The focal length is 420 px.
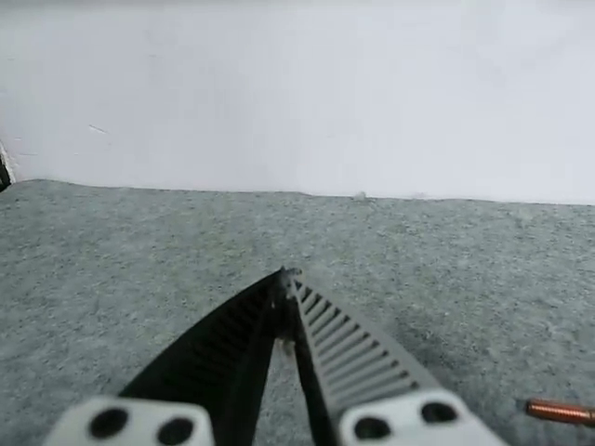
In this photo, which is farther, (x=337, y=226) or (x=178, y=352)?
(x=337, y=226)

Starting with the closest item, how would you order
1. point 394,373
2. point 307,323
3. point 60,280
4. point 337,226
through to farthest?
point 394,373 < point 307,323 < point 60,280 < point 337,226

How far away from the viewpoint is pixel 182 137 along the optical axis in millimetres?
459

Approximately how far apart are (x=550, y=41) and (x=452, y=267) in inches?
8.50

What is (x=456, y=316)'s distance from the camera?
0.29 meters

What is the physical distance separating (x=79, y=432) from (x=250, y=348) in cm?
3.9

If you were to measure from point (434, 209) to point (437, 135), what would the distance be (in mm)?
74

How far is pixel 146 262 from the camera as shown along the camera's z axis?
36.3cm

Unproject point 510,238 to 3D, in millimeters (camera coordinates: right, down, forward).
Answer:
(190, 12, 374)

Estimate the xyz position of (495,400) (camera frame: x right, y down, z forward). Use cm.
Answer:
(11.2, 9.9, 23.8)

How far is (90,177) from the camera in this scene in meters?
0.50

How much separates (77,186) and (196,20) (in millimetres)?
240

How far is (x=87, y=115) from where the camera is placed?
46.1 cm

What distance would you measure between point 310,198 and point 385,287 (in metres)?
0.16

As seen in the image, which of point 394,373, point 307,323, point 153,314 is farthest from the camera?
point 153,314

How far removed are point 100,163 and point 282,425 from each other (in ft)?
1.26

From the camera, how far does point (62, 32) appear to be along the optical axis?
41.8cm

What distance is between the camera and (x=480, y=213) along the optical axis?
41.1 cm

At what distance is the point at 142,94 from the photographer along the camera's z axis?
44.0 centimetres

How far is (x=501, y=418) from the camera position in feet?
0.75

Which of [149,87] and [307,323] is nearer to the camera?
[307,323]

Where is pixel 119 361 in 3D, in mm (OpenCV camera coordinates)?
(-114, 88, 271)

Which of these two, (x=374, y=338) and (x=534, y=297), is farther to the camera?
(x=534, y=297)
